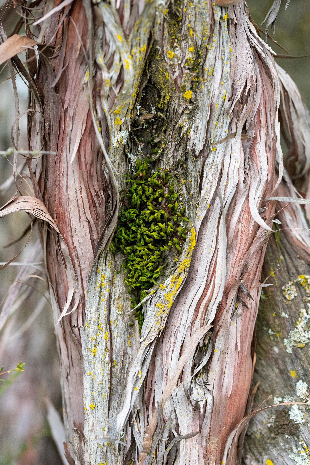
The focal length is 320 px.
the green moss clump depth estimate: 15.9 centimeters
camera range to the point at (143, 211): 15.8 centimeters
farthest of the point at (262, 340) and the point at (206, 287): the point at (262, 340)
estimated depth of the point at (221, 342): 15.8 centimeters
